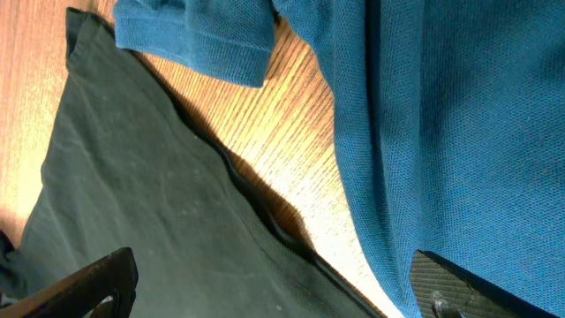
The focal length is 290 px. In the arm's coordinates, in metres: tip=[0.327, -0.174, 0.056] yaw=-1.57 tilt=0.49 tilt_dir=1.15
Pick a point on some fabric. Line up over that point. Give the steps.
Fabric: pixel (139, 193)
Where the gripper would land: (335, 197)
Error right in the image ≈ -0.162 m
Error up in the image ≈ -0.026 m
Image right, in the arm's axes = (cos(yaw), sin(yaw)) = (cos(-1.57), sin(-1.57)) = (0.001, -1.000)
Image up, in the arm's axes = (-sin(yaw), cos(yaw)) = (1.000, 0.001)
Move = error right * image right + error up * image up = -0.162 * (0.001, -1.000) + (-0.026) * (1.000, 0.001) = (-0.026, 0.162) m
Target = tip + move = (0.327, -0.174) + (-0.026, 0.162) = (0.301, -0.012) m
Length of the move = sqrt((-0.026)^2 + 0.162^2) = 0.164 m
Lined up before the move (within 0.02 m)? 0.164 >= 0.02, so no
